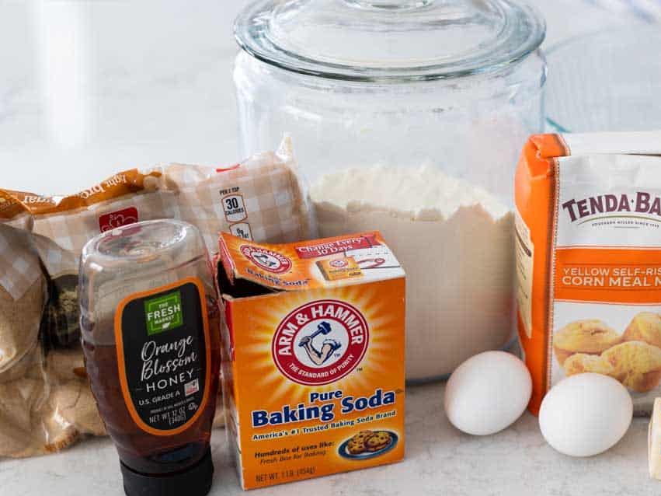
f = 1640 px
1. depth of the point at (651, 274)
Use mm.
911
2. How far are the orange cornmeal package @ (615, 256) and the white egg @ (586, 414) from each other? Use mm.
89
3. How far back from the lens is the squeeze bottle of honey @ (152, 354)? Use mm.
825
